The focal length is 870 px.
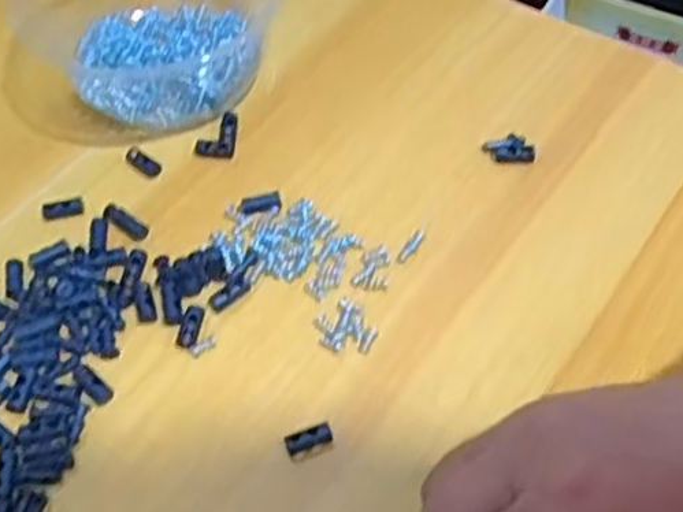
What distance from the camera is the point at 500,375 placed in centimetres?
34.8

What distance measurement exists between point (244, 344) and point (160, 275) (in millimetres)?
51

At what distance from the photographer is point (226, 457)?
1.082ft

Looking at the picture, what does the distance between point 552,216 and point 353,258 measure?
3.67 inches

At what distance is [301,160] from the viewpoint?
1.366 ft

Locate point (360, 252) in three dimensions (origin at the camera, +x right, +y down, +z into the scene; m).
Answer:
(0.009, -0.002, 0.383)

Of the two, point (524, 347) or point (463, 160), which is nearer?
point (524, 347)

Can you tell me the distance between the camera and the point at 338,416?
0.338 m

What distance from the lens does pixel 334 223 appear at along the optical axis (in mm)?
394

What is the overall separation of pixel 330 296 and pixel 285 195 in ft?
0.195

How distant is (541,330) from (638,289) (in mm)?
47

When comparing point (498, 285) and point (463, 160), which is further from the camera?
point (463, 160)

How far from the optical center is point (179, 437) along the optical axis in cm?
33.4

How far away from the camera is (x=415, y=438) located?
0.330 metres

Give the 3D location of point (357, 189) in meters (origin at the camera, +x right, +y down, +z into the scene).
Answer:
(0.008, -0.031, 0.408)

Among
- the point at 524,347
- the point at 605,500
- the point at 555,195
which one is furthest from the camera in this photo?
the point at 555,195

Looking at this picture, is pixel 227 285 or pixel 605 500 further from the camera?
pixel 227 285

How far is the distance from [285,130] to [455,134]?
0.084 m

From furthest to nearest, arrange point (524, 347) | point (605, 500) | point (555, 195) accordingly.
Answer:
point (555, 195)
point (524, 347)
point (605, 500)

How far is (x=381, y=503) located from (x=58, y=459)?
0.404 ft

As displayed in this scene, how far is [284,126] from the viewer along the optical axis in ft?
1.424

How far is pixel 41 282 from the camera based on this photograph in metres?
0.381

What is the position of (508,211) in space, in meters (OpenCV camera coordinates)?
(0.076, -0.020, 0.395)
